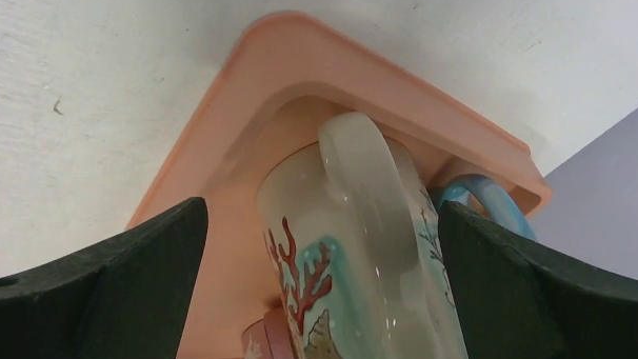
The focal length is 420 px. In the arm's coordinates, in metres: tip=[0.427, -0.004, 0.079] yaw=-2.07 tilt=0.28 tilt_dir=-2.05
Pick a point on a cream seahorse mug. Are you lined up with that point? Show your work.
Cream seahorse mug: pixel (315, 201)
Going straight down, the gripper lands at: (289, 104)
Error right in the picture ~ 0.002 m
Error up in the picture ~ -0.029 m
Picture right, in the arm's axes = (cos(yaw), sin(yaw)) = (cos(-2.07), sin(-2.07)) = (-0.479, -0.878)
Picture up, in the arm's axes = (-sin(yaw), cos(yaw)) = (0.878, -0.479)
Move = error right * picture right + error up * picture up = 0.002 * (-0.479, -0.878) + (-0.029) * (0.878, -0.479) = (-0.026, 0.012) m
Target = tip + move = (0.427, -0.004) + (-0.026, 0.012) = (0.401, 0.008) m
Distance to move = sqrt((-0.026)**2 + 0.012**2) = 0.029 m
Lined up (within 0.02 m)? 0.029 >= 0.02, so no
